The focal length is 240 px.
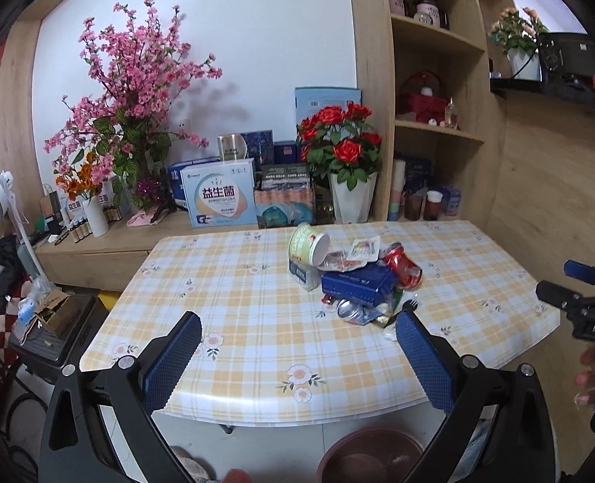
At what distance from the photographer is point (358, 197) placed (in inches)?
30.51

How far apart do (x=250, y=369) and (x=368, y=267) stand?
1.038 ft

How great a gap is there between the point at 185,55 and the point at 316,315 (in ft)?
3.87

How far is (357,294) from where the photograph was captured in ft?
1.38

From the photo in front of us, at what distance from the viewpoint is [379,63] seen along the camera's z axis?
0.59 m

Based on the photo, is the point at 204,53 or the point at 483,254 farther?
the point at 204,53

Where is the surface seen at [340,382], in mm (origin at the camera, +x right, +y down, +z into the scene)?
(68, 221, 324)

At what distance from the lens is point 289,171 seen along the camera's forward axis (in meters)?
0.88

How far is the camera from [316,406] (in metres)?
0.29

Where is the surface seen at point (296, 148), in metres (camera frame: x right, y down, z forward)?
(-0.002, -0.377, 0.921)

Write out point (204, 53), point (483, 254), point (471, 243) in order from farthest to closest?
1. point (204, 53)
2. point (471, 243)
3. point (483, 254)

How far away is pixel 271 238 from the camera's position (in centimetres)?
72.6

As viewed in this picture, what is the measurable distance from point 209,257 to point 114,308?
0.31 meters

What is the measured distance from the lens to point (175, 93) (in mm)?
823

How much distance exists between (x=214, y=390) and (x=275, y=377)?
0.10 meters

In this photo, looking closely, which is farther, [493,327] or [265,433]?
[265,433]

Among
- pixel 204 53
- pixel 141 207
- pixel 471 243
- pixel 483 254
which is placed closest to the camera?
pixel 483 254

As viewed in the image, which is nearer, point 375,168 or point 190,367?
point 190,367

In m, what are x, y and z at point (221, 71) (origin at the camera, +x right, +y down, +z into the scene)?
(-0.279, -0.623, 0.683)

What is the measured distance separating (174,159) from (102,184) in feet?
1.36

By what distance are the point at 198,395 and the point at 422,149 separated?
4.052ft

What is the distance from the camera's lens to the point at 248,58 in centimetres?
80.1

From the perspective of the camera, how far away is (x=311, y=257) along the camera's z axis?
1.509 ft
